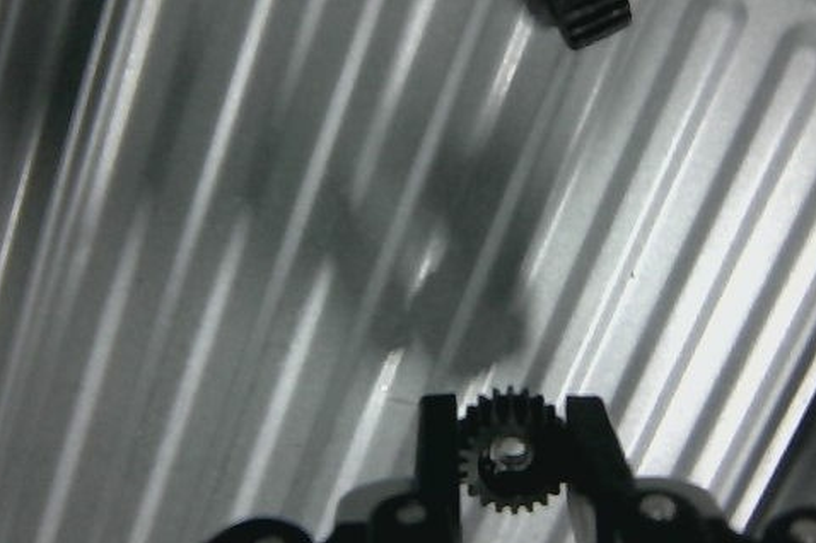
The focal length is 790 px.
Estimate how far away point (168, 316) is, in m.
0.171
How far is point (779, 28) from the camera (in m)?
0.160
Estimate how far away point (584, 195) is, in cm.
16.7
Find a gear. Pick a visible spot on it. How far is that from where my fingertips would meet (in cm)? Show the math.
Where the fingertips would meet: pixel (510, 446), depth ≈ 16.0 cm
Gear: pixel (511, 429), depth ≈ 14.7 cm
Ahead = object depth - fingertip depth = 14.7 - 16.0 = -1.3 cm
Right of the fingertips ≈ -0.1 cm
Down from the fingertips ≈ -0.8 cm
Distance = √(ahead² + right² + down²) = √((-1.3)² + (-0.1)² + (-0.8)²) = 1.5 cm
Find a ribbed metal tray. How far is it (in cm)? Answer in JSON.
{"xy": [291, 176], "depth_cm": 16.5}
